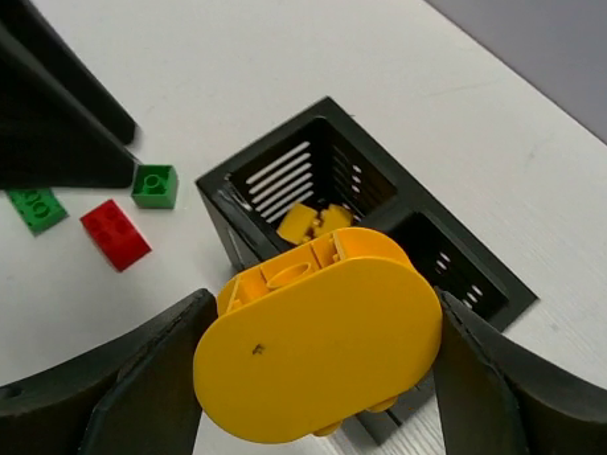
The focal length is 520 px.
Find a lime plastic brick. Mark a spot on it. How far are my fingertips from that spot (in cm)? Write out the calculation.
Where the fingertips would meet: at (323, 303), depth ≈ 14.9 cm
Lime plastic brick: at (155, 181), depth ≈ 45.2 cm
Forward = object depth - fingertip depth = 45.2 - 14.9 = 30.3 cm
Right of the fingertips ≈ -16.0 cm
Down from the fingertips ≈ -7.2 cm
Total distance = sqrt(forward^2 + right^2 + down^2) = sqrt(30.3^2 + (-16.0)^2 + (-7.2)^2) = 35.0 cm
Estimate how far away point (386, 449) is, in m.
0.374
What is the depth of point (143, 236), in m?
0.444
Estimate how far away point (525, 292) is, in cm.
29.0
